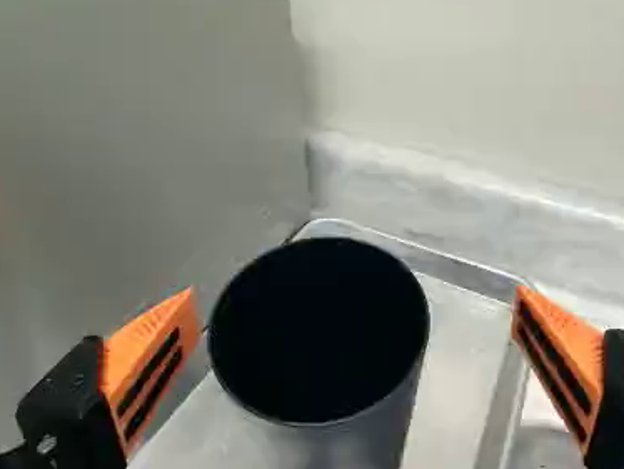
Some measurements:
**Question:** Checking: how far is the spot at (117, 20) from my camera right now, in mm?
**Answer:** about 197mm

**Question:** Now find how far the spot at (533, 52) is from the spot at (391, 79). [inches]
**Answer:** about 4.8in

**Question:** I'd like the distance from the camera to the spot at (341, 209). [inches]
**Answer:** about 17.5in

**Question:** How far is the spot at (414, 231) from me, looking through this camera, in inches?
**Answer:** about 16.0in

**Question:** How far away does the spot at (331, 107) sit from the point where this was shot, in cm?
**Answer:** about 41.2cm

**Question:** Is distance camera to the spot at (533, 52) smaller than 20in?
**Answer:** yep

